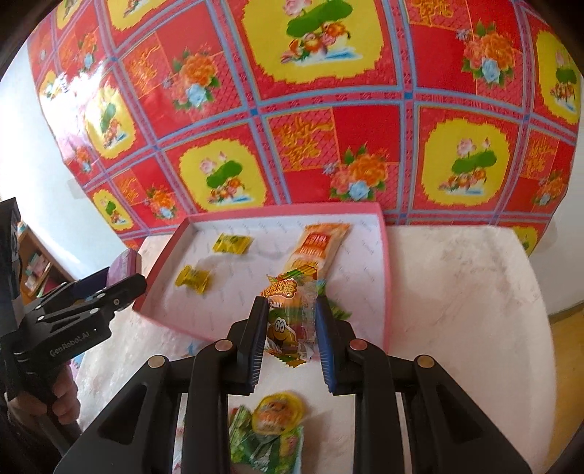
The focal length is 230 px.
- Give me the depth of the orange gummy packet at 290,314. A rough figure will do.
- 4 inches.
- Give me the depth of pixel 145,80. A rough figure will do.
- 6 inches.
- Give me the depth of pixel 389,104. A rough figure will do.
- 6 inches.
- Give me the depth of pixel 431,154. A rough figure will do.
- 7 inches.
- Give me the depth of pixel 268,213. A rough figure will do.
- 11 inches.
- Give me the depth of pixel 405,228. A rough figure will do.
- 10 inches.
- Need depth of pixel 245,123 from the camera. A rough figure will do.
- 8 inches.
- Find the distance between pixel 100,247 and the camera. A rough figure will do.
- 20 inches.
